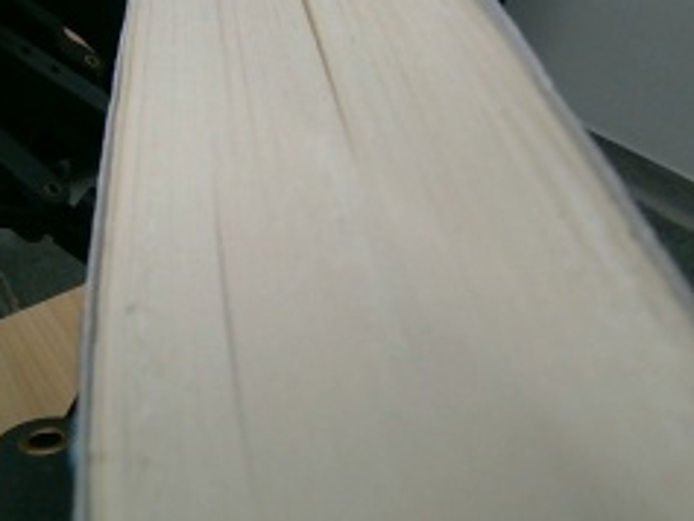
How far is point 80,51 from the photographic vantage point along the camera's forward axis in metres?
0.21

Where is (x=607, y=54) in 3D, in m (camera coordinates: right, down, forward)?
(0.571, -0.459, 1.540)

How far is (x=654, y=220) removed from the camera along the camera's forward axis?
1526 millimetres

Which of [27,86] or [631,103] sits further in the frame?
[631,103]

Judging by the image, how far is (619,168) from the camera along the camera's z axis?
5.346ft

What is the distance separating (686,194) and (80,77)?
1567 millimetres

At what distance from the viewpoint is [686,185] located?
1.52 metres

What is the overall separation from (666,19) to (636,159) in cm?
31.0

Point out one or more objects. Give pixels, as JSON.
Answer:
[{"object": "cream page block", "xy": [396, 323]}]

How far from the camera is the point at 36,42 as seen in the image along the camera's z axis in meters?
0.20

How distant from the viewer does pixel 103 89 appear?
20.9 centimetres

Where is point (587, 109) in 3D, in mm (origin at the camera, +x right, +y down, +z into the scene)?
(563, -358, 1636)

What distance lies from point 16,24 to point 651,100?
1542 mm

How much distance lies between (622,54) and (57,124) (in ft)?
5.04

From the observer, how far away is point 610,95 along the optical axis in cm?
157.8

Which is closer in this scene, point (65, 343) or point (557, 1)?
point (65, 343)

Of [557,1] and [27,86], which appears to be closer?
[27,86]

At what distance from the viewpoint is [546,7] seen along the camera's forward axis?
5.248 feet
